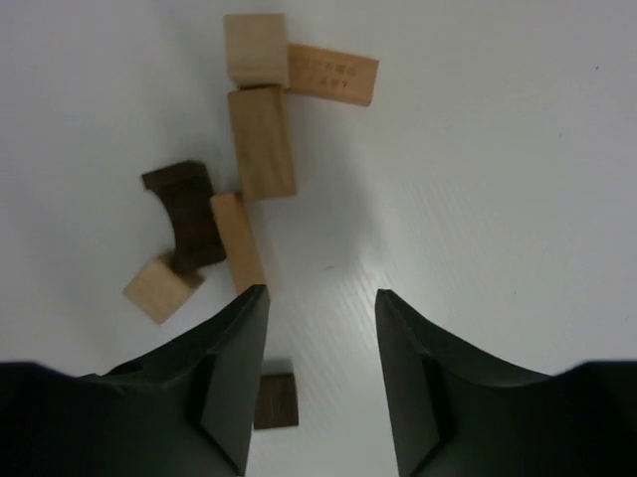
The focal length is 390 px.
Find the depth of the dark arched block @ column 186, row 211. Roughly 22.5 cm.
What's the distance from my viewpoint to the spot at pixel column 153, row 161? Roughly 23.9 cm.
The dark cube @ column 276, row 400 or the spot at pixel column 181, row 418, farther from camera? The dark cube @ column 276, row 400.
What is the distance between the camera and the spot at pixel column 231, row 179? Roughly 24.2 cm.
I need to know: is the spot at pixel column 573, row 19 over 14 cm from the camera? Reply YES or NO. YES.
